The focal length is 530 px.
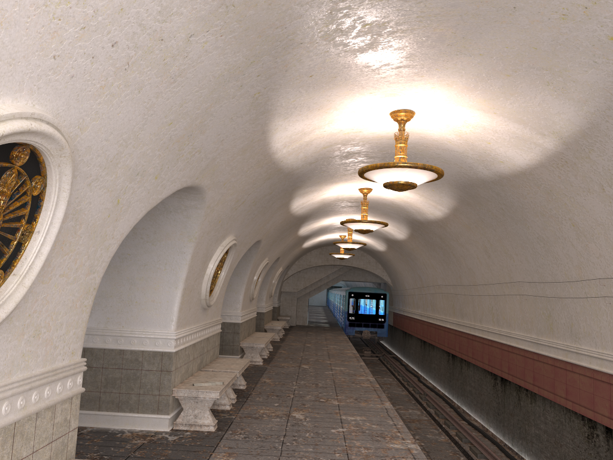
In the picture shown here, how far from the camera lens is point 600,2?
361cm

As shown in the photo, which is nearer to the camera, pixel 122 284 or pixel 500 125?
pixel 500 125

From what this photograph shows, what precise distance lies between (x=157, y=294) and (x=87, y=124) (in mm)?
4126

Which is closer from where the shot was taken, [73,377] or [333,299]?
[73,377]

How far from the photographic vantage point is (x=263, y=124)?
5.40 meters

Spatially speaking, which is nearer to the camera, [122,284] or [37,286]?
[37,286]

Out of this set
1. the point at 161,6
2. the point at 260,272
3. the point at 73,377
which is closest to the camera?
the point at 161,6

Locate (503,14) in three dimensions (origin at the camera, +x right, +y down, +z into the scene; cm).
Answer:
(149, -164, 403)

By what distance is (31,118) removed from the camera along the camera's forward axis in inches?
97.6

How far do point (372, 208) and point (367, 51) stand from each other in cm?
917

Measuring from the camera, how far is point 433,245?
13.9 meters

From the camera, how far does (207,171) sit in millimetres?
5371

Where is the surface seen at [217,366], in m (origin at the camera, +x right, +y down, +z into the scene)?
(-1.48, 2.27, 8.84)

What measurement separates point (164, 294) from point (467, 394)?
9312mm

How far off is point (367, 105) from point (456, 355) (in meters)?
9.96

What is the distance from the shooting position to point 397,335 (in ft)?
82.1

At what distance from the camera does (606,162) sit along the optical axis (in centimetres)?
539

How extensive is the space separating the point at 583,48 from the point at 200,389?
221 inches

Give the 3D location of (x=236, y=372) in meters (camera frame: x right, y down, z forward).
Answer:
(-1.12, 2.27, 8.43)

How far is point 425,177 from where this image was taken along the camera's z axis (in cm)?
610

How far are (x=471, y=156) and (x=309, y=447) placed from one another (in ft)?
14.4

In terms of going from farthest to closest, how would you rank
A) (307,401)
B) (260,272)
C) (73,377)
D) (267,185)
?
(260,272)
(307,401)
(267,185)
(73,377)

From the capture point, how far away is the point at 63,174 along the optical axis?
292 centimetres
